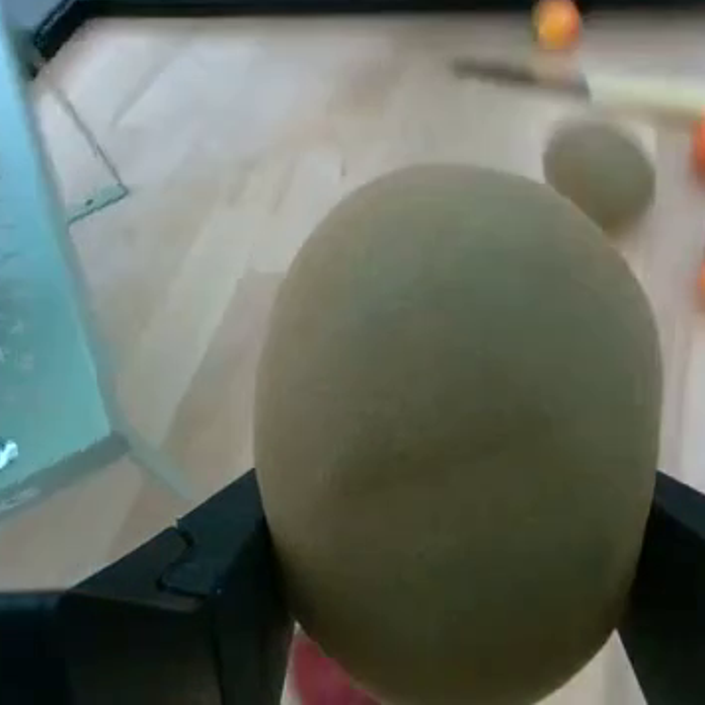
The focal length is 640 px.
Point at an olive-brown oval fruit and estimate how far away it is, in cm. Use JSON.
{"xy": [463, 362], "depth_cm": 6.9}
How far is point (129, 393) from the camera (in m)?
0.371
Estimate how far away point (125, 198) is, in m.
0.472
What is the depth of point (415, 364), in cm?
6.9
